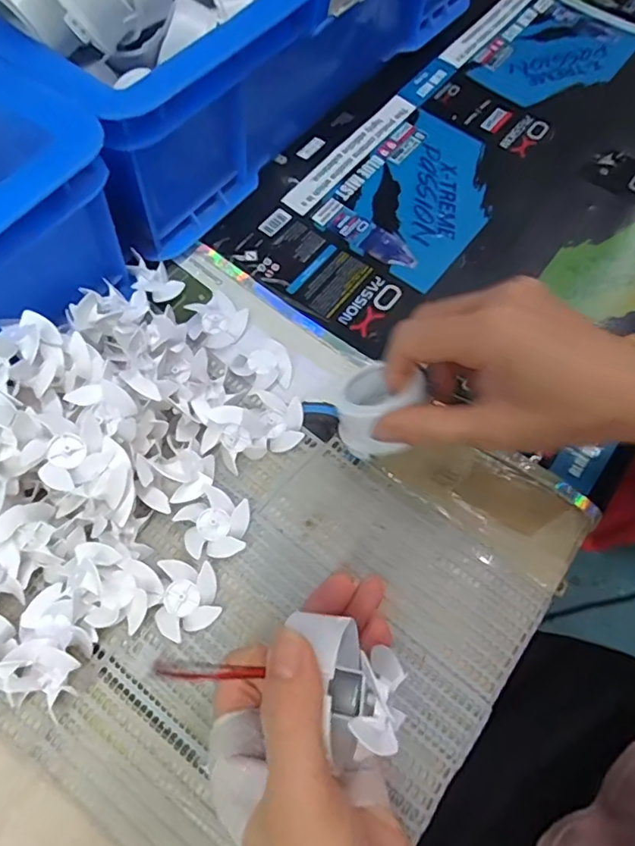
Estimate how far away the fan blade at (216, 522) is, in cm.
30.2
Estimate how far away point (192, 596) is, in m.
0.277
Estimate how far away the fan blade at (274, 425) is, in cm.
32.9
